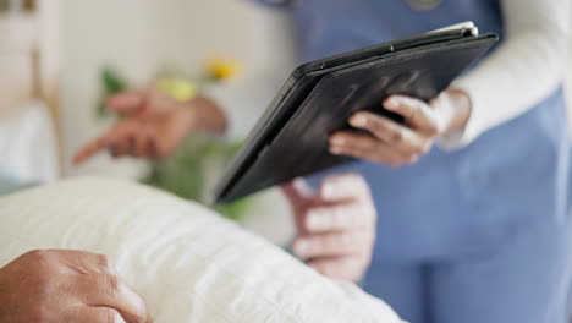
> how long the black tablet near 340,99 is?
Roughly 25.0 cm
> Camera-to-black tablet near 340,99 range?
Roughly 76.4 cm
